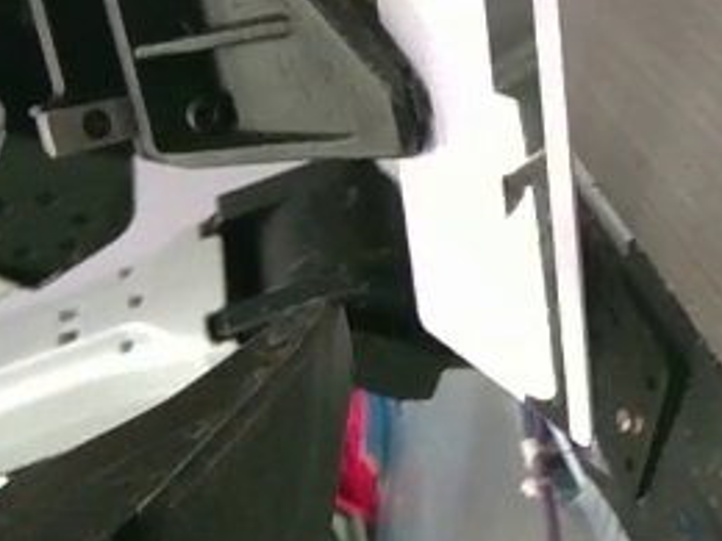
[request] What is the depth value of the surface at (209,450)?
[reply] ~0.101m
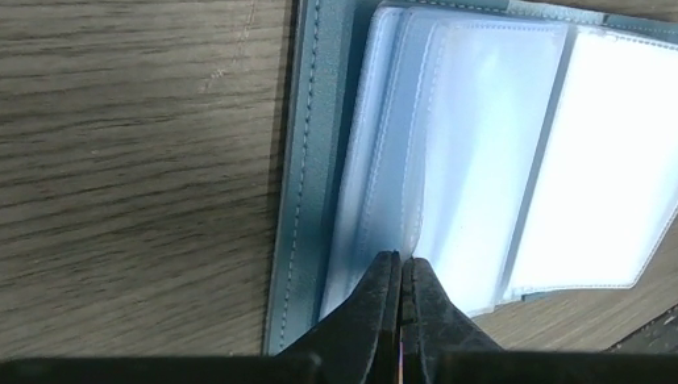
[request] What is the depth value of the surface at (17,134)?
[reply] ~0.101m
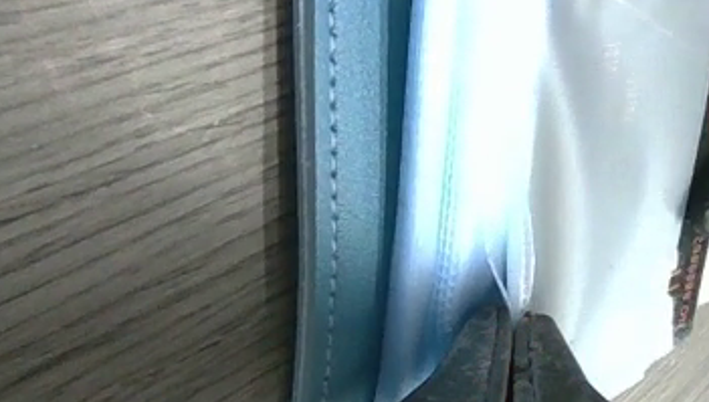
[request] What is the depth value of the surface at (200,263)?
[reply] ~0.109m
